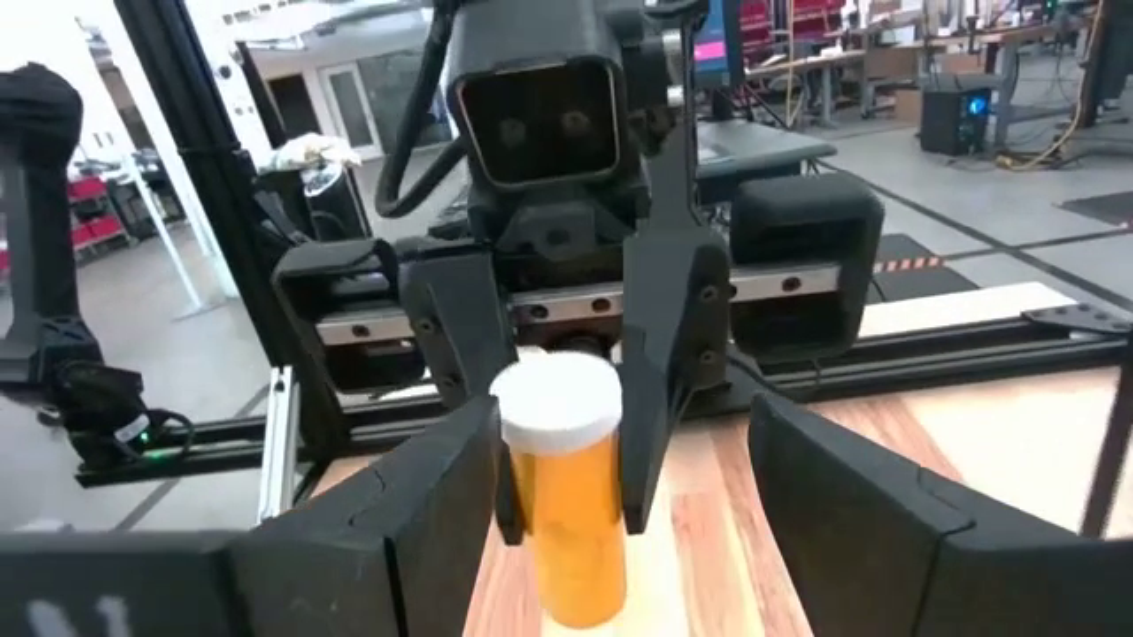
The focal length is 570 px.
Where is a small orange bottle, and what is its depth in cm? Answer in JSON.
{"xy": [556, 390], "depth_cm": 11.5}
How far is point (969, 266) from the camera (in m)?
2.581
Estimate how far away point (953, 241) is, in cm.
283.9
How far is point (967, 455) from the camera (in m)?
0.421
